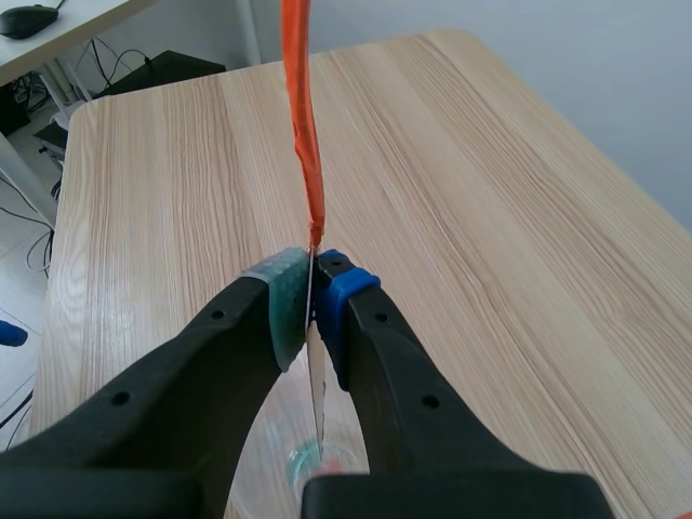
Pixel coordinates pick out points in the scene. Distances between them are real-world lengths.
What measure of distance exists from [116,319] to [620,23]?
75.6 centimetres

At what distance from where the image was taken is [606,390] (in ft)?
1.057

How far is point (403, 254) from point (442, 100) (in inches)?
10.30

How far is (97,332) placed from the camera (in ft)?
1.200

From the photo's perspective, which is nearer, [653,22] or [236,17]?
[653,22]

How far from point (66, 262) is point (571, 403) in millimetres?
471

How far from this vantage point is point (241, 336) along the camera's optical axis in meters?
0.087

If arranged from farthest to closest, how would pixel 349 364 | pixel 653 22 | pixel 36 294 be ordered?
pixel 36 294 → pixel 653 22 → pixel 349 364

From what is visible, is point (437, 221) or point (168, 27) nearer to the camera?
point (437, 221)

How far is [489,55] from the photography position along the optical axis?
0.620 metres

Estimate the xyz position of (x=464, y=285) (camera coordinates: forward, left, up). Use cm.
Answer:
(38.3, -10.1, -2.6)

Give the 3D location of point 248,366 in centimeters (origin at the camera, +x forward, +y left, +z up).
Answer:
(9.2, 2.3, -2.4)

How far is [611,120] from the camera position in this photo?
69.0cm

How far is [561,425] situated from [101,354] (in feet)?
1.219

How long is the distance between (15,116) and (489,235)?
2.334 metres

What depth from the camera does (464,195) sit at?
1.478ft

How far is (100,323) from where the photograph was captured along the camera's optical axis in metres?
0.371

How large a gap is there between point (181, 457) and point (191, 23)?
4.886ft

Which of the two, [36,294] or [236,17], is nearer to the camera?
[236,17]

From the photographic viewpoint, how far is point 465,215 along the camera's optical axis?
1.421 feet

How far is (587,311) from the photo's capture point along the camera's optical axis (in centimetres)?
36.3

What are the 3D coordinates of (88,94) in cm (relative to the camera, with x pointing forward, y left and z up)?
(96.0, 60.9, 37.4)

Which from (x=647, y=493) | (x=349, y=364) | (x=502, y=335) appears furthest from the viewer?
(x=502, y=335)
